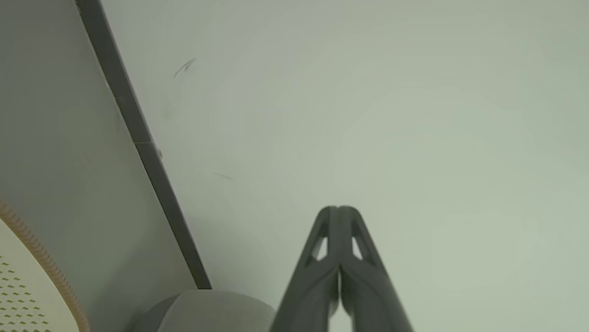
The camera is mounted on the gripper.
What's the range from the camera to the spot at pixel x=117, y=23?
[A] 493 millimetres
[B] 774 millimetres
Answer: [B]
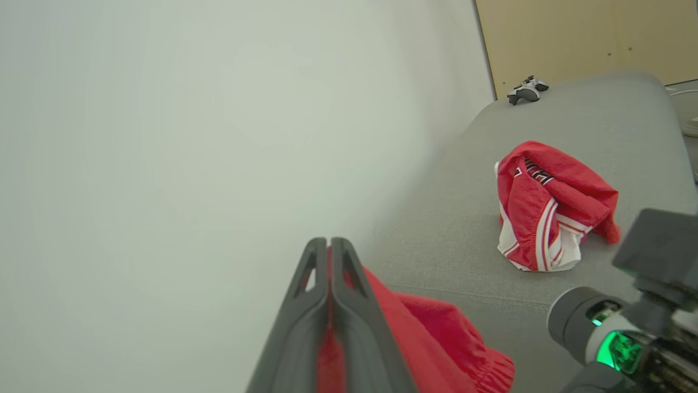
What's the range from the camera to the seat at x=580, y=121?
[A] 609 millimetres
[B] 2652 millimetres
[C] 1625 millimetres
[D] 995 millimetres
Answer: [D]
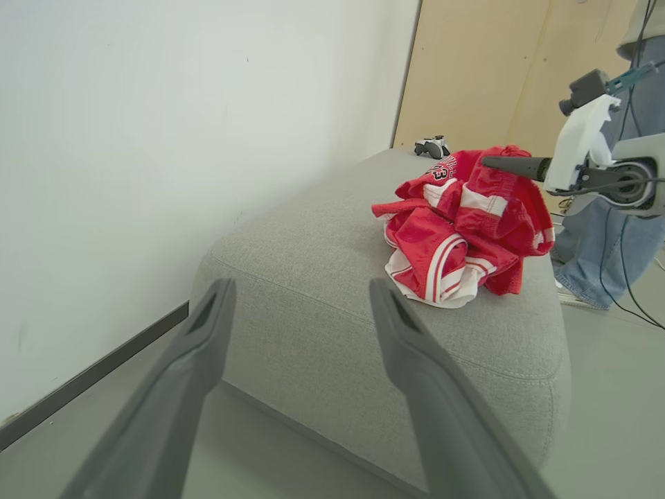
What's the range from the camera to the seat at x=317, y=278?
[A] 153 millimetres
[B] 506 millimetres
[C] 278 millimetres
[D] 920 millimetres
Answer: [B]
